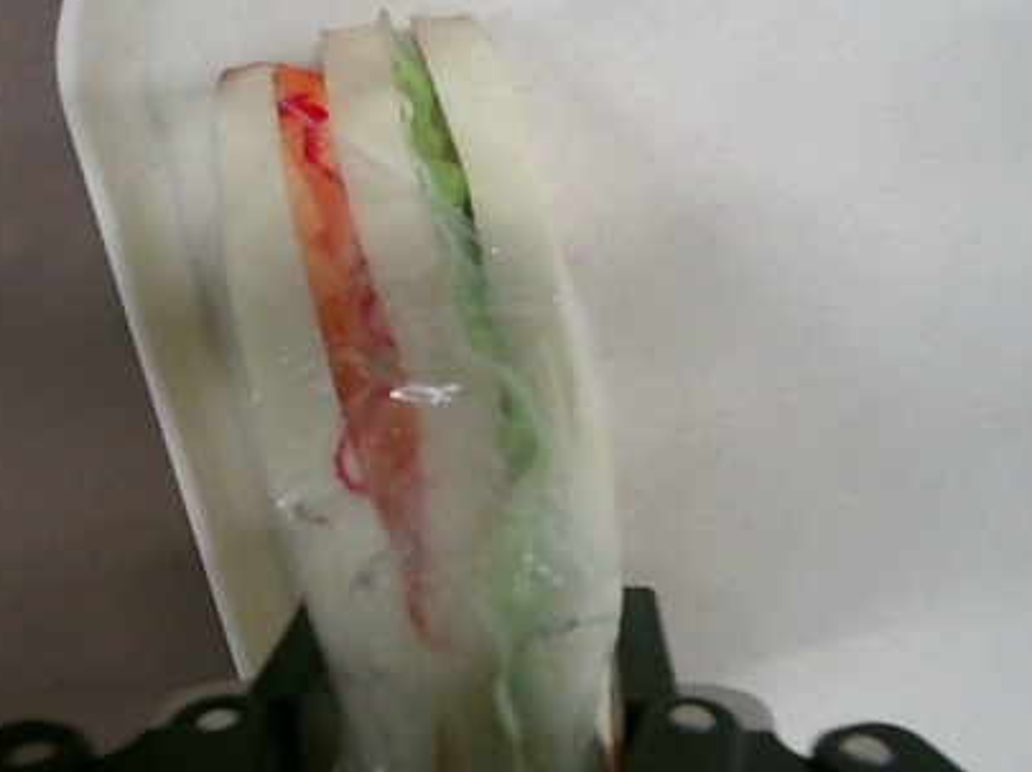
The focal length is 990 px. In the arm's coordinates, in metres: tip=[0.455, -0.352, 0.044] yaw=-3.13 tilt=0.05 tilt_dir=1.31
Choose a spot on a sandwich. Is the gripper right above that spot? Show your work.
Sandwich: at (421, 459)
Spot straight below the gripper: (486, 635)
Gap right in the picture ≈ -0.004 m
Gap up in the picture ≈ 0.043 m
Picture right, in the arm's axes = (cos(yaw), sin(yaw)) = (cos(-3.13), sin(-3.13)) = (-1.000, -0.012)
Picture up, in the arm's axes = (-sin(yaw), cos(yaw)) = (0.012, -1.000)
Move = gap right * picture right + gap up * picture up = -0.004 * (-1.000, -0.012) + 0.043 * (0.012, -1.000) = (0.005, -0.043) m
Goal = tip + move = (0.455, -0.352) + (0.005, -0.043) = (0.460, -0.395) m
Distance to move = sqrt(0.005^2 + (-0.043)^2) = 0.043 m
Lined up (within 0.02 m)? 0.043 >= 0.02, so no
